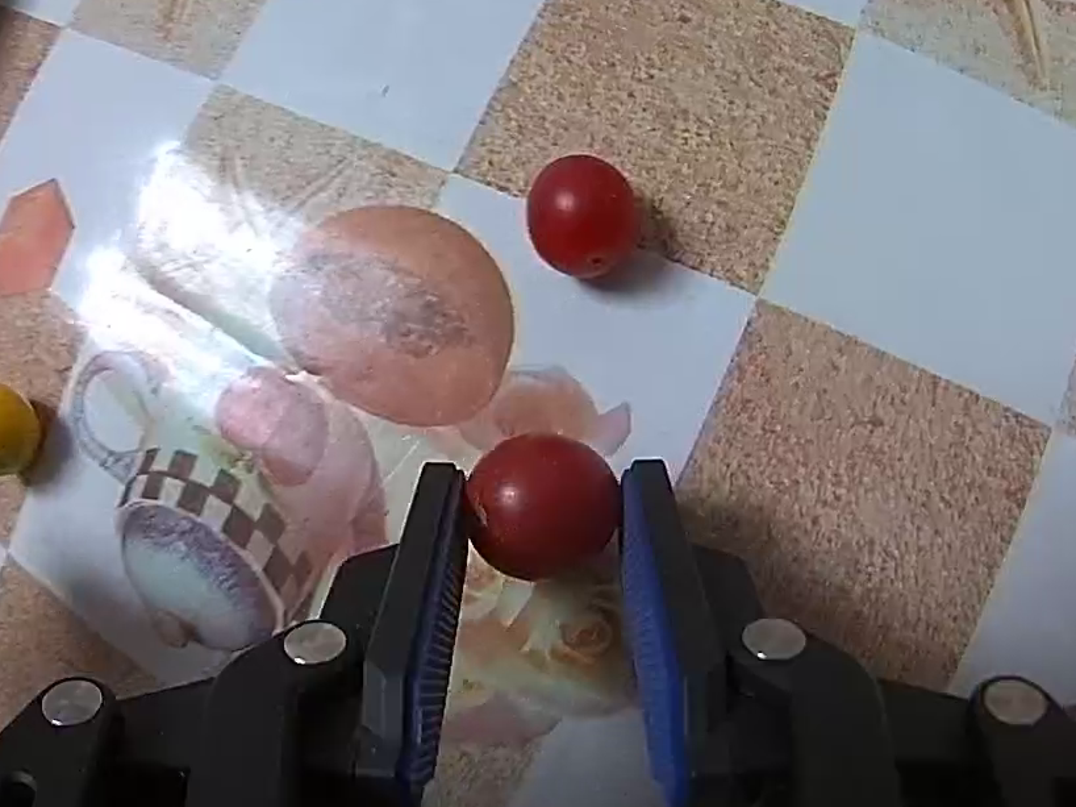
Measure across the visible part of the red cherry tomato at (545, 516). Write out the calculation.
Physical size ≈ 2.2 cm
Edges: (530, 433), (556, 577)
Size in pixels = √((556 − 530)² + (577 − 433)²) = 146 px
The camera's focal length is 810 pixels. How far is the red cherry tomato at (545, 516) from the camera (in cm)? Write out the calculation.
Depth = focal length × physical size ÷ size in pixels = 810 × 2.2 ÷ 146 = 12.2 cm
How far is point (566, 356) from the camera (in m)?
0.15
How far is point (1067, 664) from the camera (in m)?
0.12
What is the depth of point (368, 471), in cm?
15.3
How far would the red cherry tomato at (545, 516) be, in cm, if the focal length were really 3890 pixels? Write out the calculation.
Depth = focal length × physical size ÷ size in pixels = 3890 × 2.2 ÷ 146 = 58.6 cm
